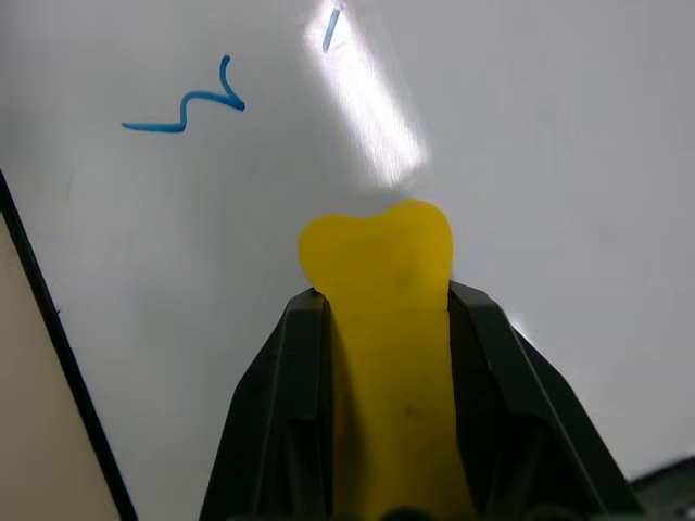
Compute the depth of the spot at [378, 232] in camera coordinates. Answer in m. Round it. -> about 0.09 m
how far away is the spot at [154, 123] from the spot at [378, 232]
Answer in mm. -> about 80 mm
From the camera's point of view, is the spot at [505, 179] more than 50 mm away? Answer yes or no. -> yes
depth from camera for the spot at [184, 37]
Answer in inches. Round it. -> about 5 in
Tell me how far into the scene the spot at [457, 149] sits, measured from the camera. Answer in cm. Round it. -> about 12 cm
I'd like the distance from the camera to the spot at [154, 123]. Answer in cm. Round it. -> about 13 cm
